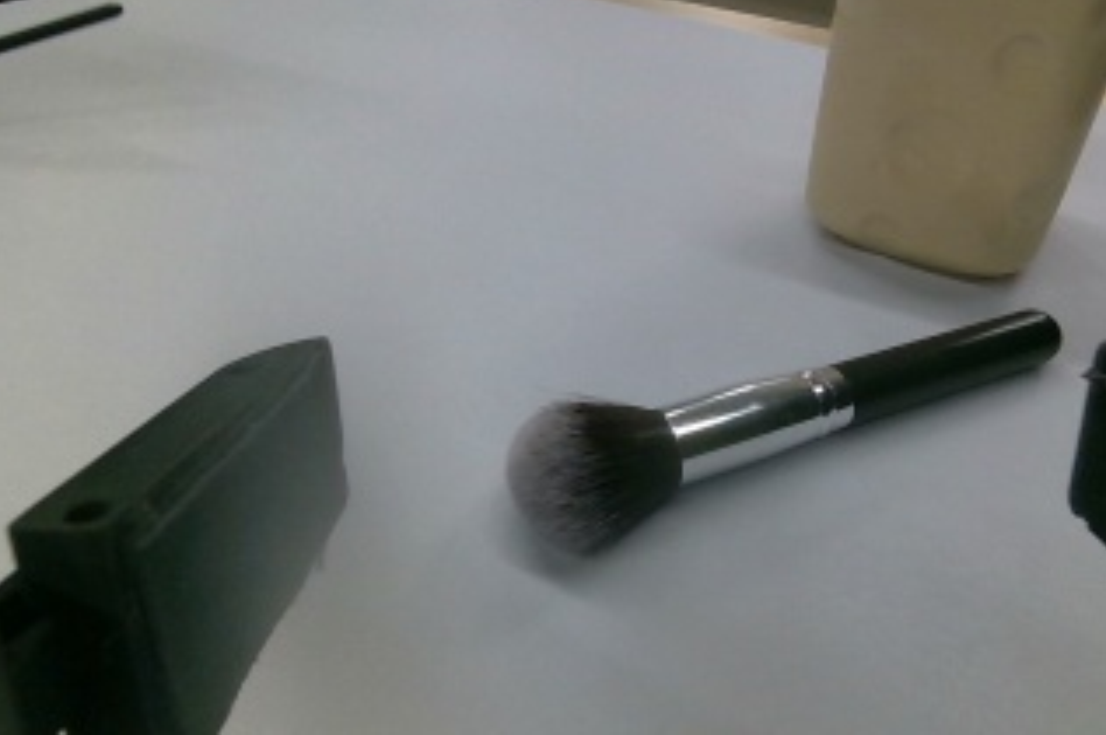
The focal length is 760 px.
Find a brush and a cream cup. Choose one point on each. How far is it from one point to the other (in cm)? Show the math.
Brush: pixel (771, 421), depth ≈ 18.9 cm
Cream cup: pixel (985, 82), depth ≈ 21.9 cm
Offset across the image ≈ 11.5 cm
Depth offset = 21.9 - 18.9 = 3.0 cm
Straight-line distance = √(offset across the image² + depth offset²) = √(11.5² + 3.0²) = 11.9 cm
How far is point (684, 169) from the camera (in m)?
0.323
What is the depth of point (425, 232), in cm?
28.2
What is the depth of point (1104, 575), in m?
0.171
